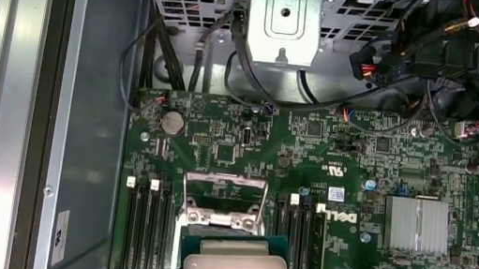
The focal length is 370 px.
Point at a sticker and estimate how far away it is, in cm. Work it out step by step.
Position in the image: (60, 249)
Endpoints: (57, 262), (63, 211)
Span in pixels = √((63 − 57)² + (262 − 211)²) = 51 px
True span ≈ 3.0 cm
Distance from the camera = focal length × true span ÷ span in pixels = 370 × 3.0 ÷ 51 = 21.8 cm
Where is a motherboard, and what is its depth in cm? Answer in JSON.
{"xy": [376, 209], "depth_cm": 30.7}
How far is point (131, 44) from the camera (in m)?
0.309
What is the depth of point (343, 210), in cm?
31.0
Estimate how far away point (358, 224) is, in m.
0.308
